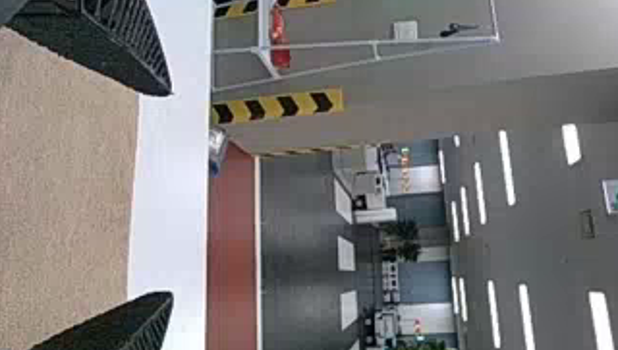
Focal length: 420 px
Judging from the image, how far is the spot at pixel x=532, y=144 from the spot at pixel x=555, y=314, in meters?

2.030 meters

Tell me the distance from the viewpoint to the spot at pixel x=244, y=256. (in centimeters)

302.8 centimeters

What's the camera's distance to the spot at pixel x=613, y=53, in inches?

77.2 inches

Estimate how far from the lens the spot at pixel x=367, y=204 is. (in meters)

9.452 meters

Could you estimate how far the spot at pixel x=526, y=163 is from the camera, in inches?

209.1 inches

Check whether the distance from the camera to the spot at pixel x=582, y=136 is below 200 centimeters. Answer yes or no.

no

